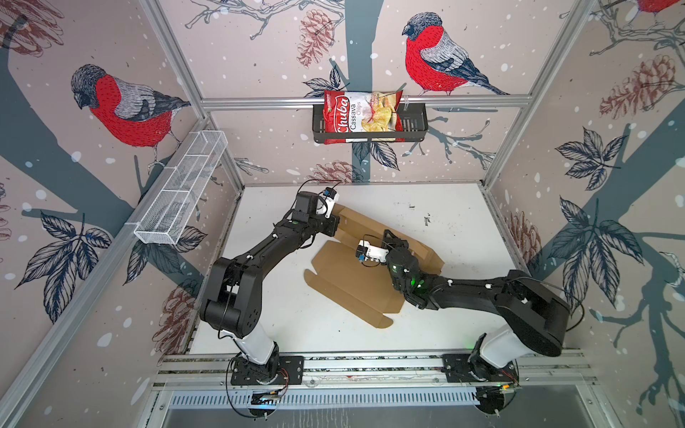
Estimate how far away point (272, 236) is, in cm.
60.1
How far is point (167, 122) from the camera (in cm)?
81.2
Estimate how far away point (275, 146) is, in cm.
112.4
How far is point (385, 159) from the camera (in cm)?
119.1
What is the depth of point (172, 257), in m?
0.821
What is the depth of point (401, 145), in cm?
113.3
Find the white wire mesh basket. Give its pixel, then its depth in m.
(167, 220), 0.710 m
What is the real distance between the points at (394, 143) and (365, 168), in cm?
18.4
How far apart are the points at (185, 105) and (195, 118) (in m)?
0.066
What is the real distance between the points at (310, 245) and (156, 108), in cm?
61.2
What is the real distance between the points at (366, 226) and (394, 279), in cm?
22.1
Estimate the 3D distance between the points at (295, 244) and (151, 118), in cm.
57.5
